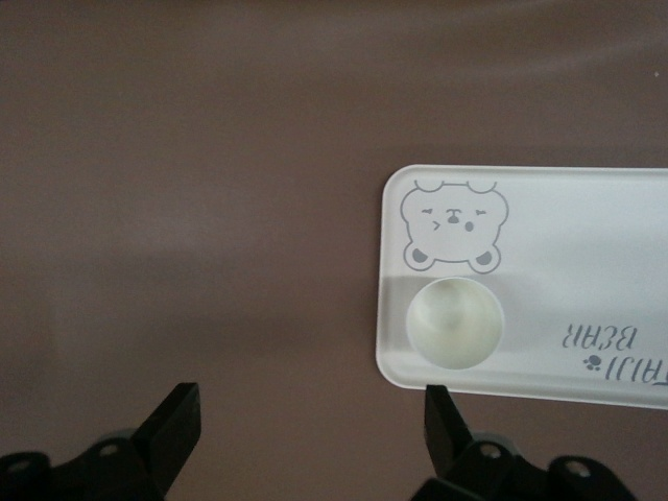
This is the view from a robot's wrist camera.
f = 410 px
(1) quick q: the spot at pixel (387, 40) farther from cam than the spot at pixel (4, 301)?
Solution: No.
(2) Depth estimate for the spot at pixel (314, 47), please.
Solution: 41.3 centimetres.
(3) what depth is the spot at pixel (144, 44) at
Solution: 43.8 centimetres.
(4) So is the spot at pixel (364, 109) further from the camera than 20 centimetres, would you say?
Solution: Yes.
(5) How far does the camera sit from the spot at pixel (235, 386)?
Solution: 44.0 centimetres.
